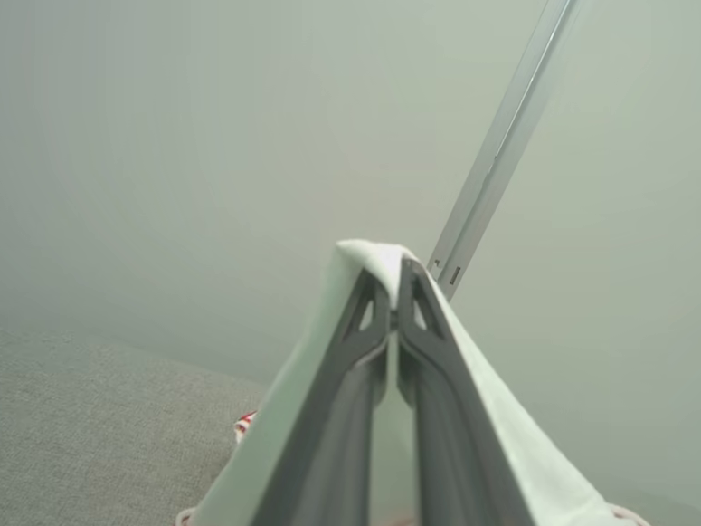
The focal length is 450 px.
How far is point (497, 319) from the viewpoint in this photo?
0.80 m

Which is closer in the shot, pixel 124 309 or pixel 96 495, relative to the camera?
pixel 96 495

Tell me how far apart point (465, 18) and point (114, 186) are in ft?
1.90

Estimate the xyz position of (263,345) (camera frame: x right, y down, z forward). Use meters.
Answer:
(-0.147, 0.142, 0.772)

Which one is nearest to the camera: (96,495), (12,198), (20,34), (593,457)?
(96,495)

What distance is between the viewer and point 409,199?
720 millimetres

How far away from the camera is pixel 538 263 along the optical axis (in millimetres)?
772

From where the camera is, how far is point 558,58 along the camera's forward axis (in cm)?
65.0

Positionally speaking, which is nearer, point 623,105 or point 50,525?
point 50,525

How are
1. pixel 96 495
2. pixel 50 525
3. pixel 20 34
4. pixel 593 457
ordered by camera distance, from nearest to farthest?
pixel 50 525, pixel 96 495, pixel 20 34, pixel 593 457

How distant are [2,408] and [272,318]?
0.44m

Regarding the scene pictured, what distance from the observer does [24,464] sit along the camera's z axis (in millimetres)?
308

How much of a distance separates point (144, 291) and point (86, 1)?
421mm

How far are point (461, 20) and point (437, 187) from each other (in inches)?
9.96

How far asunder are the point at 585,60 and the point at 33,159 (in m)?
0.84

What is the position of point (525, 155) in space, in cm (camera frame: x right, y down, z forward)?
(26.9, -16.5, 65.3)

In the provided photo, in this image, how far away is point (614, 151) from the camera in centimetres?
69.4

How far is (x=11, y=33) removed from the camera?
59.1 centimetres

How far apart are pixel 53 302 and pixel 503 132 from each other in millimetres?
757

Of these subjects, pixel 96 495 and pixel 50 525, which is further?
pixel 96 495

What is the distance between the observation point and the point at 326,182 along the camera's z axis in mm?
697

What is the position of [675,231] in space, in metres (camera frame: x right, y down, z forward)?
(0.555, -0.054, 0.709)

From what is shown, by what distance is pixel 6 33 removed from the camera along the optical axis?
59.1 centimetres
